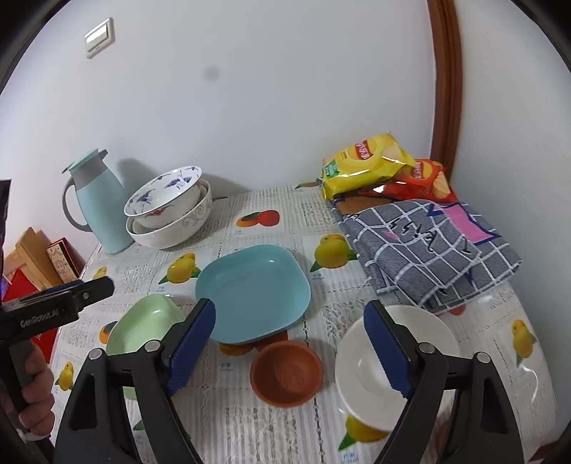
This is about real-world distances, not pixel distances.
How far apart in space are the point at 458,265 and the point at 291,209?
0.313 meters

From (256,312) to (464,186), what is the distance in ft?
1.902

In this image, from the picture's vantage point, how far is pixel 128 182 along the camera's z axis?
438 millimetres

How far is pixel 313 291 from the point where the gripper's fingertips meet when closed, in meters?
0.160

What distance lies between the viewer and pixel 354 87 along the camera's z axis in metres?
0.378

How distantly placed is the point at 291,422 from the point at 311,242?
257 millimetres

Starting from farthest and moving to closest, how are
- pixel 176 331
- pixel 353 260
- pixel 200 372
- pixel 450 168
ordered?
pixel 450 168 > pixel 353 260 > pixel 200 372 > pixel 176 331

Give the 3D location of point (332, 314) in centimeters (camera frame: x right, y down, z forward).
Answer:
(5.2, 8.6, 25.2)

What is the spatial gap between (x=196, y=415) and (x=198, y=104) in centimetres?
52.6

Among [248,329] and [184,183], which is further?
[184,183]

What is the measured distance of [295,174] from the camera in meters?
0.499

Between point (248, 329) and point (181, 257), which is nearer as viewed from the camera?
point (248, 329)

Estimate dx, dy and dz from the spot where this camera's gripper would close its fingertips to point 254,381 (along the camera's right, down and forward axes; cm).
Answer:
(-3.5, 9.7, 5.2)

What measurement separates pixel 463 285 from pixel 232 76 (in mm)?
539

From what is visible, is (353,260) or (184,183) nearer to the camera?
(353,260)

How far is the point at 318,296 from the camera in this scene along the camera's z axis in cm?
27.7

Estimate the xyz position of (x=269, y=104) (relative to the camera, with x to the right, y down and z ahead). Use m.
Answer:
(-0.043, -0.289, 0.390)

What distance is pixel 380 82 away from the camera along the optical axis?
1.205ft

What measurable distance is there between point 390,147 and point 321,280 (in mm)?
266

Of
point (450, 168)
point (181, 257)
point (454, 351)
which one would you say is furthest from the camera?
point (450, 168)

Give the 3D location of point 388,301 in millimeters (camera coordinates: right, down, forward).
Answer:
(123, 72, 249)

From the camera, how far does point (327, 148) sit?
0.467 metres

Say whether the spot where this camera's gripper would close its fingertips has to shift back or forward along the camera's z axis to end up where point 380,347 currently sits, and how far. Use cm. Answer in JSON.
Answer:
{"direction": "back", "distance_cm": 4.3}

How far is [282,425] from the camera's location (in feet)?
0.539

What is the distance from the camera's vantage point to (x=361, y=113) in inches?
16.47

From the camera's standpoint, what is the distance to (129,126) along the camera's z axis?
354 millimetres

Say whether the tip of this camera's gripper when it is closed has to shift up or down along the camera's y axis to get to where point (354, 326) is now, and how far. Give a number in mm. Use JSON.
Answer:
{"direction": "down", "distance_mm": 39}
